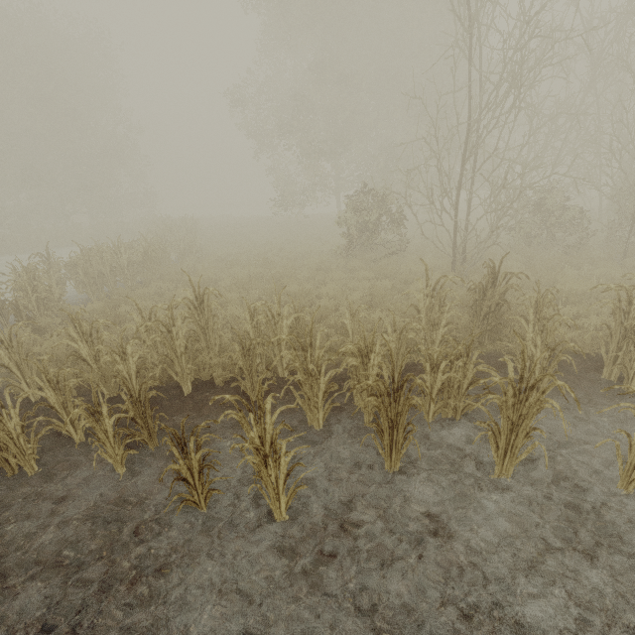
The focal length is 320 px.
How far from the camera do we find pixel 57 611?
9.63 ft

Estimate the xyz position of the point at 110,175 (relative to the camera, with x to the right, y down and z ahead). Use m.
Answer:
(-17.82, -12.26, 27.34)

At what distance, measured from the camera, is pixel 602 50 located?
12.9 meters

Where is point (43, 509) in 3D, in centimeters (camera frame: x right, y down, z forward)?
(-337, 236, 390)

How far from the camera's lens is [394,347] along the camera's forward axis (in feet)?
17.9

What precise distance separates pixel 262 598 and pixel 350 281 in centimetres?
888

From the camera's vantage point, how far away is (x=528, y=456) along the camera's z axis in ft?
13.7

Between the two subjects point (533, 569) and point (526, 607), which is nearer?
point (526, 607)

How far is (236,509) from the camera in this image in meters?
3.75

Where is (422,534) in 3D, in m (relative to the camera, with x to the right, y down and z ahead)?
(1.11, 2.31, 3.38)

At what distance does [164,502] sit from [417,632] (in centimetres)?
300

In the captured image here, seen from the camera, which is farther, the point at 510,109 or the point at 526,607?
the point at 510,109

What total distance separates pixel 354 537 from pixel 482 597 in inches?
48.3

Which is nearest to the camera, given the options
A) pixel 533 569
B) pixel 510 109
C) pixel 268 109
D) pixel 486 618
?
pixel 486 618

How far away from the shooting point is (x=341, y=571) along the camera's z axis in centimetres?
310

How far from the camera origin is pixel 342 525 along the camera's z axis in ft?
11.5

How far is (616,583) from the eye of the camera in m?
2.89

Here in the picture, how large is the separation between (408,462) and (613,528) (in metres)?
2.11

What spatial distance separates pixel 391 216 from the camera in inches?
520

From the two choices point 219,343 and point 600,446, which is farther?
point 219,343

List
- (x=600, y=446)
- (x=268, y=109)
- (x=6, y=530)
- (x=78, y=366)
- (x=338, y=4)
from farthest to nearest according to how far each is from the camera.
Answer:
1. (x=268, y=109)
2. (x=338, y=4)
3. (x=78, y=366)
4. (x=600, y=446)
5. (x=6, y=530)

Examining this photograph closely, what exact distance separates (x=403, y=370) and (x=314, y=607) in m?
4.01
